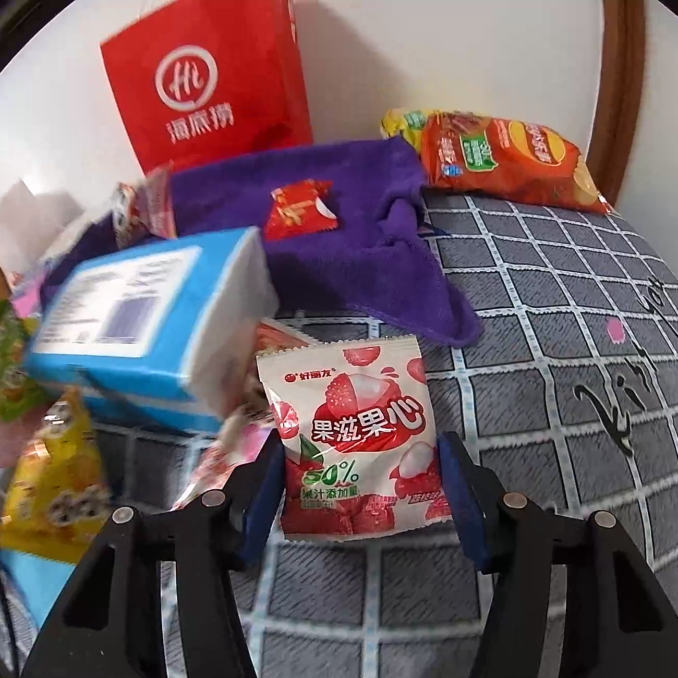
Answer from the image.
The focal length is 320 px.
Between the purple cloth at <374, 267> and the orange chip bag at <516, 161>, the greater distance from the camera belongs to the orange chip bag.
From the image, the width of the small red snack packet at <351, 406> is estimated at 51 millimeters.
A string stretched from the purple cloth at <374, 267> to the orange chip bag at <516, 161> would measure 204 millimeters.
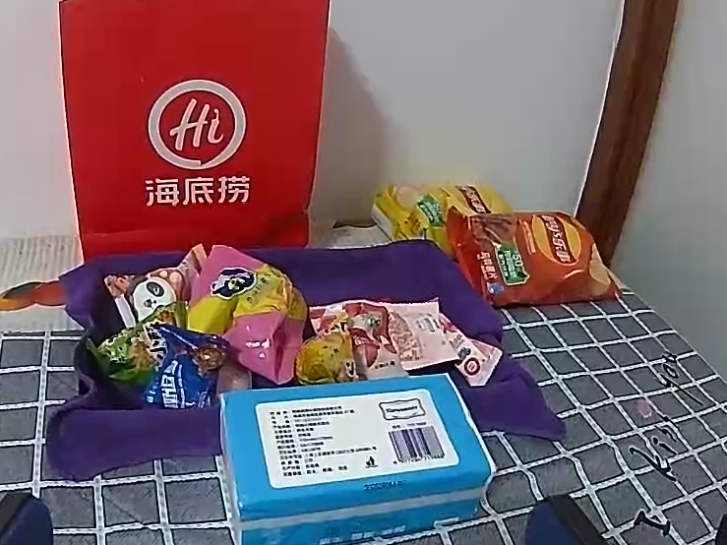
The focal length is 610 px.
From the image, the width of the blue box at <324, 465> is estimated at 98 millimeters.
